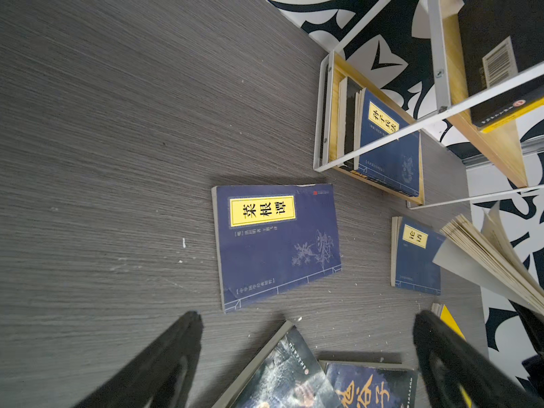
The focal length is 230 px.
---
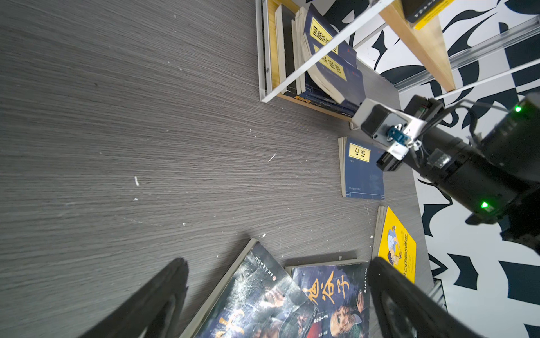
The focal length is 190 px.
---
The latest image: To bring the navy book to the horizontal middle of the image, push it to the left.
